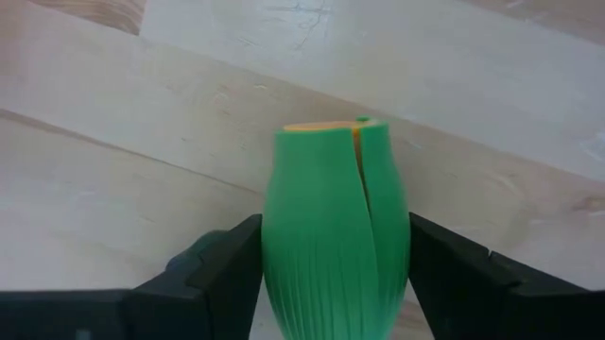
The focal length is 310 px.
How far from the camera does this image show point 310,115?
11.5 centimetres

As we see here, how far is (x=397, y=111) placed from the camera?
0.368ft

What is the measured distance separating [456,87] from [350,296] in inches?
3.22

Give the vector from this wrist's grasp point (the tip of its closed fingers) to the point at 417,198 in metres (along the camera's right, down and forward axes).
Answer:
(0.033, -0.008, 0.007)

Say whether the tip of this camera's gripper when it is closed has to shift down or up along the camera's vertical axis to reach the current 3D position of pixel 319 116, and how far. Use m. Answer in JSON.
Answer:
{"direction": "up", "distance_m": 0.039}

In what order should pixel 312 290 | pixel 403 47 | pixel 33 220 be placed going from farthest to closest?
1. pixel 33 220
2. pixel 403 47
3. pixel 312 290

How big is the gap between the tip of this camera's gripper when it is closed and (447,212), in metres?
0.045

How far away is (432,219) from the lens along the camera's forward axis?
4.63 inches

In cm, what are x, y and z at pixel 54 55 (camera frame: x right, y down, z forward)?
(-9.7, -4.6, 11.9)

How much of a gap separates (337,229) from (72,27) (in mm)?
126

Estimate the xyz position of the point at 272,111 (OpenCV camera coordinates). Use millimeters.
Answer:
(-12, -23, 116)

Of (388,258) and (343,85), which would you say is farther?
(343,85)

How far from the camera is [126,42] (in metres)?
0.116

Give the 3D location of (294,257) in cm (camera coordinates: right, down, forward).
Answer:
(-0.2, 2.2, 7.8)

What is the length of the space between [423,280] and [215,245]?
0.194ft

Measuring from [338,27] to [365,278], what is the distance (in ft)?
0.277

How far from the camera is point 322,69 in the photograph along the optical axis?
0.112 meters

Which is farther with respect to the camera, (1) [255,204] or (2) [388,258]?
(1) [255,204]

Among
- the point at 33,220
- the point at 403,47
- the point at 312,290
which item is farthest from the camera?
the point at 33,220

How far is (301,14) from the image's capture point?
109mm

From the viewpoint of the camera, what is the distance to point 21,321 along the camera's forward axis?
0.036m

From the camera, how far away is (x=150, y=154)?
0.122m

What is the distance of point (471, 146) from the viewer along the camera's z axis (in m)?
0.112

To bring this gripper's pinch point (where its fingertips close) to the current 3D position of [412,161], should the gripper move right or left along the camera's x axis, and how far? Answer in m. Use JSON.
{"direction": "right", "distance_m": 0.030}

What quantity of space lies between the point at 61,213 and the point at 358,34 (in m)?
0.141

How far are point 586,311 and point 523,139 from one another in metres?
0.085

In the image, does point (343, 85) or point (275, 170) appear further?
point (343, 85)
